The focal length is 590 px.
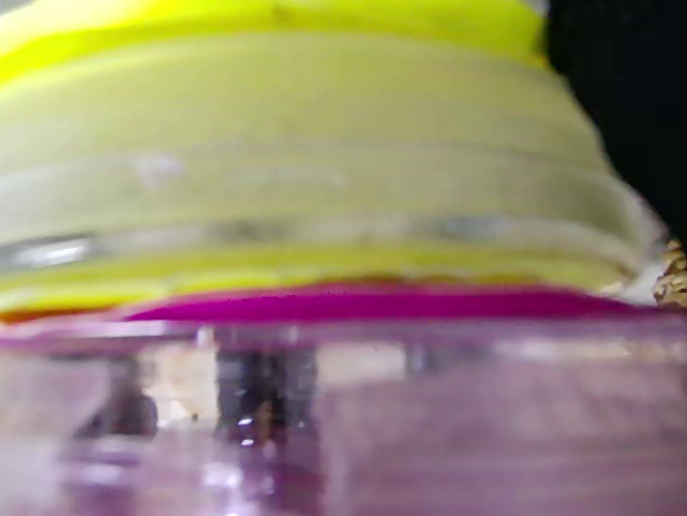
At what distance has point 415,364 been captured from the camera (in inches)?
2.20

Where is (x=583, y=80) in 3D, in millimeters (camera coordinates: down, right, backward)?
(-19, 26, -67)

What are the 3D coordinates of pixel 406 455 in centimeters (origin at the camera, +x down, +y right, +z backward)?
(1.8, 0.5, -5.5)

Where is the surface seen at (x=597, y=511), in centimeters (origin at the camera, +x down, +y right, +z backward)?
(2.2, 2.2, -5.7)

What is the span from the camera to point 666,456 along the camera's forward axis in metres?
0.06

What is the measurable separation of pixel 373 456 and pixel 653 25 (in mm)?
50

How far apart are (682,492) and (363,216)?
0.04 meters

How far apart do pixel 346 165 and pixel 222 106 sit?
1.3cm

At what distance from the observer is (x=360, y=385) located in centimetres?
5.5

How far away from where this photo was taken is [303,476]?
5.5 cm

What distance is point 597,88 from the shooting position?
2.61 inches

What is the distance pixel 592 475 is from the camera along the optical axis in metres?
0.06

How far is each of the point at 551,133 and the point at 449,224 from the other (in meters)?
0.02

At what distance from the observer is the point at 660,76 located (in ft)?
0.20

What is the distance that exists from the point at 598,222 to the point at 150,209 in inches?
1.91

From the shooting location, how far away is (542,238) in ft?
0.21

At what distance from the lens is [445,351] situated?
5.6cm

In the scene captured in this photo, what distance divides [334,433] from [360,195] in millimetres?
22
